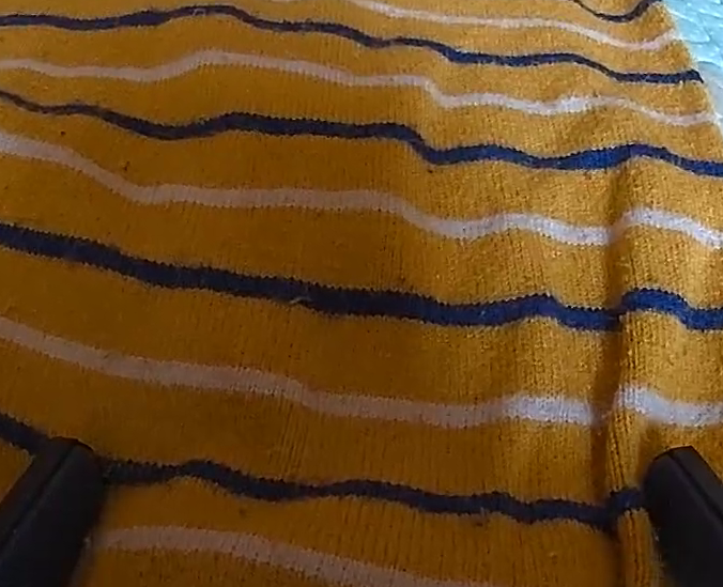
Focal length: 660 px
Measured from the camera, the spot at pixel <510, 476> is 107 mm away.
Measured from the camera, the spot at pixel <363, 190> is 139 mm away.
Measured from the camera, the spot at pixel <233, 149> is 143 mm away.
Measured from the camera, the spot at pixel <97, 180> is 134 mm away.
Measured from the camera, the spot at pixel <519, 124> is 157 mm away.
